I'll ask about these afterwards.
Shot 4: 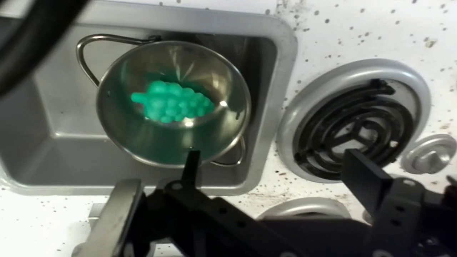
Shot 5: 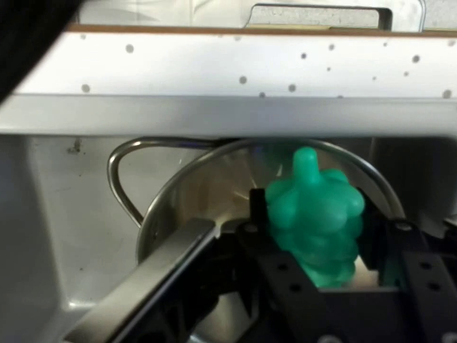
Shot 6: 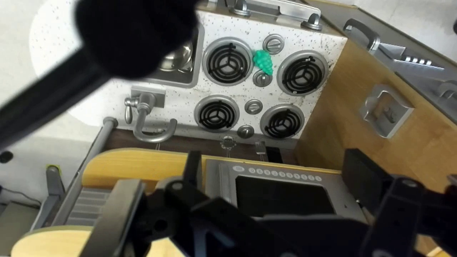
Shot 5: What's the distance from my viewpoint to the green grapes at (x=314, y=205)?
Roughly 13.3 centimetres.
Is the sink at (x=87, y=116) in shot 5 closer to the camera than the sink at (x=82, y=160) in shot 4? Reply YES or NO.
YES.
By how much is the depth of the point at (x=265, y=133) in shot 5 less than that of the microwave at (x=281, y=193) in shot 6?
39.2 centimetres.
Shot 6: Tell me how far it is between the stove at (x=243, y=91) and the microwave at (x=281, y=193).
Roughly 31.6 centimetres.
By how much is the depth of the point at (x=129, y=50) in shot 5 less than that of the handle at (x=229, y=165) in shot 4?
12.1 centimetres.
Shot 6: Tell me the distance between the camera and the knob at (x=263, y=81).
Roughly 70.3 centimetres.
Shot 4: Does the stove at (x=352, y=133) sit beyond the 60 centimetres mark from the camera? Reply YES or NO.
NO.
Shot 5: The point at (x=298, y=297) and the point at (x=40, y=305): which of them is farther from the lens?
The point at (x=40, y=305).
